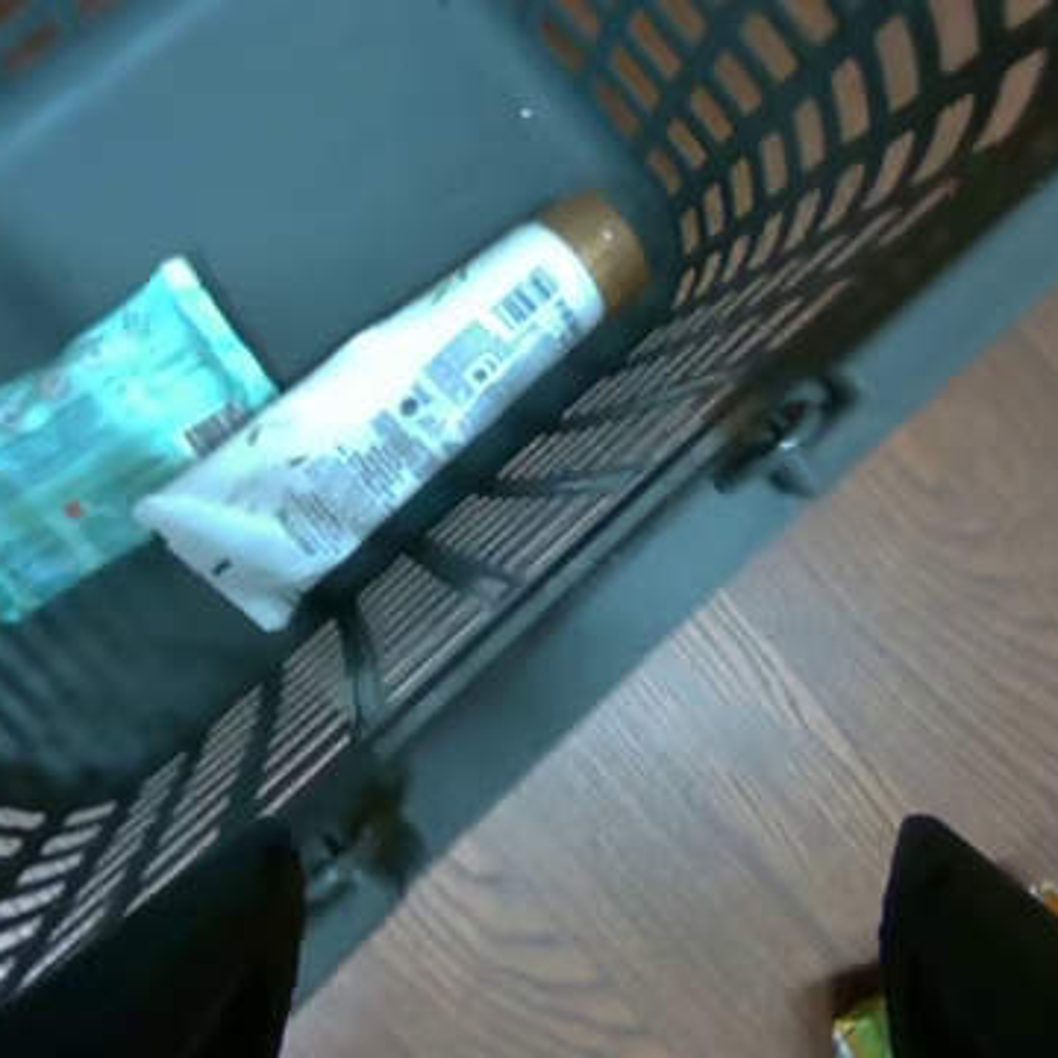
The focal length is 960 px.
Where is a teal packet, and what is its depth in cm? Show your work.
Position in the image: (22, 474)
Opposite edges: (33, 372), (143, 543)
Size in pixels = sqrt((143 - 33)^2 + (543 - 372)^2) = 203 px
Actual size: about 7.3 cm
Distance from the camera = focal length * actual size / size in pixels = 960 * 7.3 / 203 = 34.5 cm
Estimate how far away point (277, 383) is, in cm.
38.4
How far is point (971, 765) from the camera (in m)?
0.472
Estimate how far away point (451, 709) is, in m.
0.150
